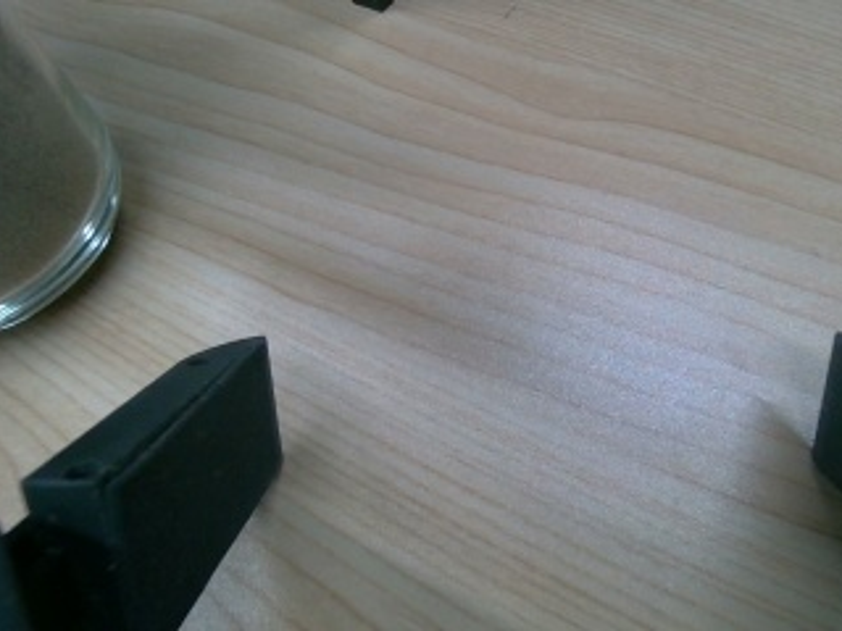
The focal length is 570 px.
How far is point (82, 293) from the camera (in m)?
0.11
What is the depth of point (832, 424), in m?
0.08
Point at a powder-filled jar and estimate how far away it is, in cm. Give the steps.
Pixel: (24, 156)
Edges: (26, 40), (26, 316)
Span in pixels = 316 - 40 = 276 px
True span ~ 4.6 cm
Depth = focal length * true span / span in pixels = 570 * 4.6 / 276 = 9.5 cm
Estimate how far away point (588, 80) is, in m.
0.14
